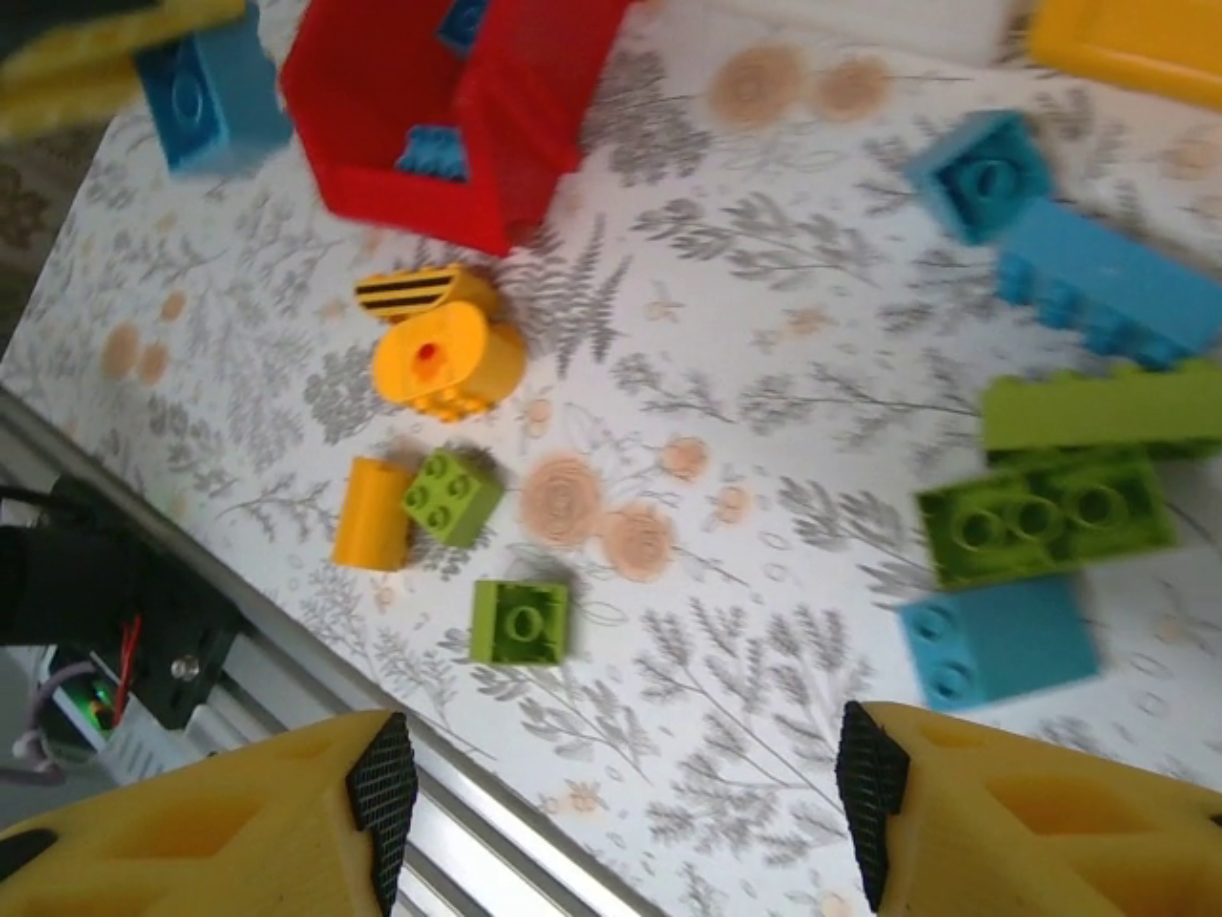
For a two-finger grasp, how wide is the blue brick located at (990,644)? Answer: roughly 3.0 cm
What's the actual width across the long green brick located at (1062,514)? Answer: roughly 3.2 cm
